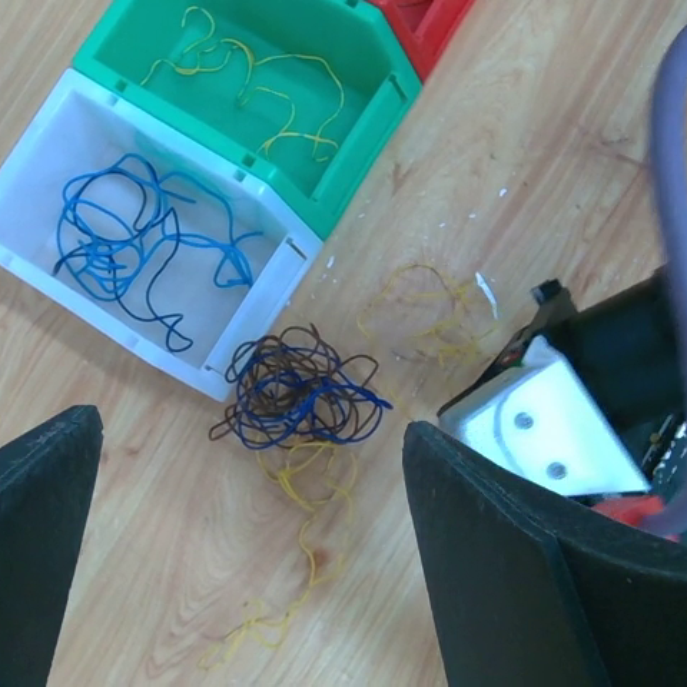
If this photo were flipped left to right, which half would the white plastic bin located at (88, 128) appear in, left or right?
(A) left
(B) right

B

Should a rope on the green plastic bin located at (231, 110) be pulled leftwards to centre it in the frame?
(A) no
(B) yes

A

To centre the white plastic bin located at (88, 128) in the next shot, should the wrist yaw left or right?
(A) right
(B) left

B

